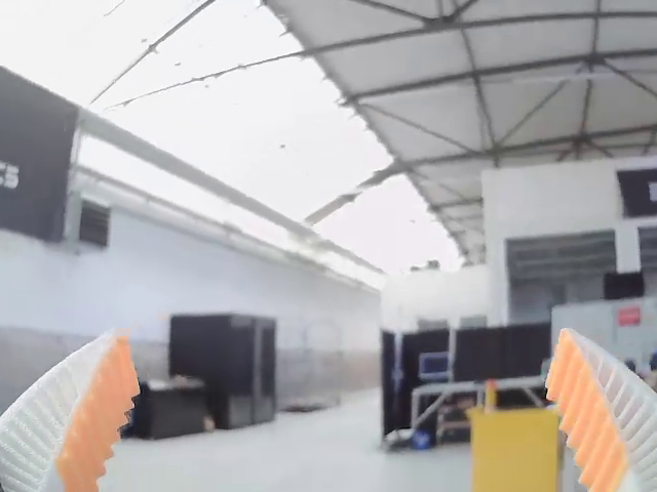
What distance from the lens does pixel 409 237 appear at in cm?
621.5

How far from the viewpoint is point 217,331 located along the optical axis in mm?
3399

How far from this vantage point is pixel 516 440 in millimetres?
3028
